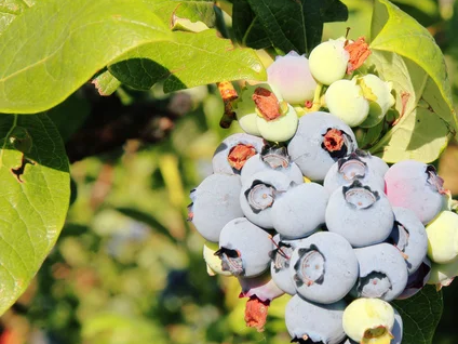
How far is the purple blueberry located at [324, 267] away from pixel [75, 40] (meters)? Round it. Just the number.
0.07
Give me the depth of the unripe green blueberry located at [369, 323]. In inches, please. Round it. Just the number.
9
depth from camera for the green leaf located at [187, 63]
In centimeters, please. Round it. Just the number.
24
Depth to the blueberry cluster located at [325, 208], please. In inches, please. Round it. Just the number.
9
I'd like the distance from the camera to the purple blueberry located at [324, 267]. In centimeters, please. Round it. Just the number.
23
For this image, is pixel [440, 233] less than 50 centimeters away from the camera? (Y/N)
Y
